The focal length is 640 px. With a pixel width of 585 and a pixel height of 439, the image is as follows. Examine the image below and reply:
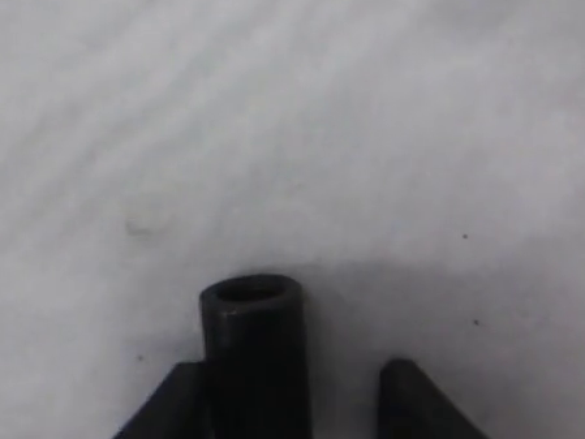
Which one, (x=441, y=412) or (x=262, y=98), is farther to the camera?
(x=262, y=98)

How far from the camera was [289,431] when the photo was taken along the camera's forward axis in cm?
10.6

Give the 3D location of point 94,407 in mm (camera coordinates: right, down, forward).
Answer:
(-41, 39, 133)

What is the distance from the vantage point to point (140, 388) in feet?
0.427

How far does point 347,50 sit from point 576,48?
0.121 feet

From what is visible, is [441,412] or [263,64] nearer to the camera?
[441,412]

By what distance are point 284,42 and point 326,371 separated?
0.062 m

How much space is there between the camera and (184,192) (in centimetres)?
11.8

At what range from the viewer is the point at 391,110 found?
10.9cm

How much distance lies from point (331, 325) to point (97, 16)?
70mm

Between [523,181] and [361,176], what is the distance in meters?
0.028

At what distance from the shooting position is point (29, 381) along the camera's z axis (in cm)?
13.3

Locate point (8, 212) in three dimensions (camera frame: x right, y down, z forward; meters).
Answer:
(-0.055, -0.001, 0.124)

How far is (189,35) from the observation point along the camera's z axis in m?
0.110

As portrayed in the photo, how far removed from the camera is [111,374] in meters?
0.130

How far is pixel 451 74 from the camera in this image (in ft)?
0.349

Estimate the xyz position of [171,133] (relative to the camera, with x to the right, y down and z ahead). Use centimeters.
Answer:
(-2.2, -1.6, 11.5)

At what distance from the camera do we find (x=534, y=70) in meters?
0.105
